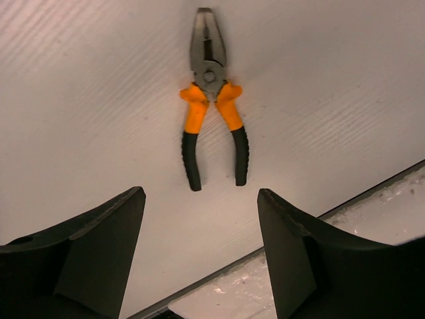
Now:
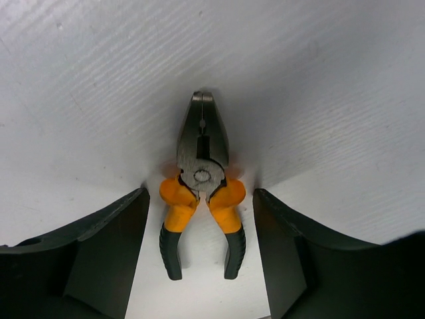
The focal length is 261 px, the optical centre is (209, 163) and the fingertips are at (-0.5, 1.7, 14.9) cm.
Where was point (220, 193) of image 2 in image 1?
[224, 89]
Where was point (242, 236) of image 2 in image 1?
[244, 135]
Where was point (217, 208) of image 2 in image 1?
[223, 102]
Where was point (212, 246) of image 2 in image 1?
[224, 158]
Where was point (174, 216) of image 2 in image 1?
[191, 116]
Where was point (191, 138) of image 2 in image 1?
[199, 44]
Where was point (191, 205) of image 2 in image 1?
[204, 103]
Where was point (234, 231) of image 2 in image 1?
[238, 128]
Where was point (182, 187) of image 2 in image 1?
[195, 87]
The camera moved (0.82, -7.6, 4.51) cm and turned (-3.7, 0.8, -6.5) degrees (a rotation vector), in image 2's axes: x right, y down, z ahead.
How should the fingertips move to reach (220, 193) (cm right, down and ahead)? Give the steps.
Same point in image 1: (224, 89)
Lens distortion: small
Without the rotation = (224, 89) rotated by (3.7, -0.8, 6.5) degrees = (230, 73)
Shift in y = 73 - 193 = -120 px
Pixels from centre = 73 - 163 = -90 px
Depth = (focal length * move down - pixels from centre * move ahead) / shift = (261 * (-7.6) - (-90) * 4.51) / (-120) = (-1983.6 - (-405.9)) / (-120) = -1577.7 / (-120) = 13.1 cm
Right of the camera = (x - centre x) * depth / focal length = (220 - 209) * 13.1 / 261 = 0.6 cm
Down from the camera = (y - centre y) * depth / focal length = (193 - 163) * 13.1 / 261 = 1.5 cm
From the fingertips = (right, down, depth) - fingertips = (0.6, 1.5, 13.1) - (-0.5, 1.7, 14.9) = (1.1, -0.2, -1.8) cm
If I closed now, would that point be between the fingertips? maybe
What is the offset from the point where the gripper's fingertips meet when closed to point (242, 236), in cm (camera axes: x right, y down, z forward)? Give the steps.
Same point in image 1: (244, 135)
Lens distortion: small
Without the rotation = (244, 135) rotated by (3.7, -0.8, 6.5) degrees = (245, 122)
Shift in y = 122 - 236 = -114 px
Pixels from centre = 122 - 163 = -41 px
Depth = (focal length * move down - pixels from centre * move ahead) / shift = (261 * (-7.6) - (-41) * 4.51) / (-114) = (-1983.6 - (-184.91)) / (-114) = -1798.69 / (-114) = 15.8 cm
Right of the camera = (x - centre x) * depth / focal length = (242 - 209) * 15.8 / 261 = 2.0 cm
Down from the camera = (y - centre y) * depth / focal length = (236 - 163) * 15.8 / 261 = 4.4 cm
From the fingertips = (right, down, depth) - fingertips = (2.0, 4.4, 15.8) - (-0.5, 1.7, 14.9) = (2.5, 2.7, 0.9) cm
If I closed now, would that point be between the fingertips? no
